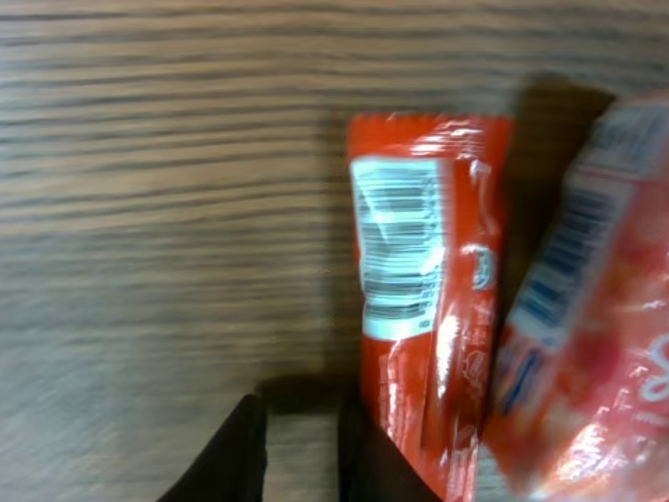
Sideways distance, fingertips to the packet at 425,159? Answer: 2.0 cm right.
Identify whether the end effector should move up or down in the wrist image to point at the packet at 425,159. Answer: Up.
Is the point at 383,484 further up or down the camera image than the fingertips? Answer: Down.
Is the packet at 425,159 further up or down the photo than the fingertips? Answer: Up.
